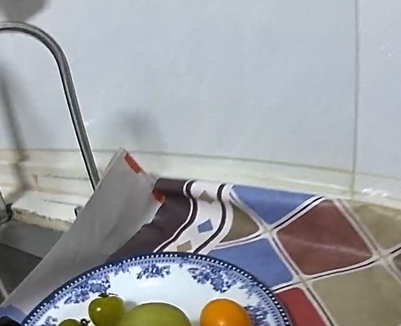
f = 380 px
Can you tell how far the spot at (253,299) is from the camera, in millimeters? roughly 259 millimeters
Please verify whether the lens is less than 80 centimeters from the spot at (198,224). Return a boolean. true
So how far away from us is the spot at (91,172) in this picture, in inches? roughly 13.8 inches
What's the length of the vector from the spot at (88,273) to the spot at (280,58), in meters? roughly 0.246 meters
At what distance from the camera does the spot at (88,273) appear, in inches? roughly 12.4 inches
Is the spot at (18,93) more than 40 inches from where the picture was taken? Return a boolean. false
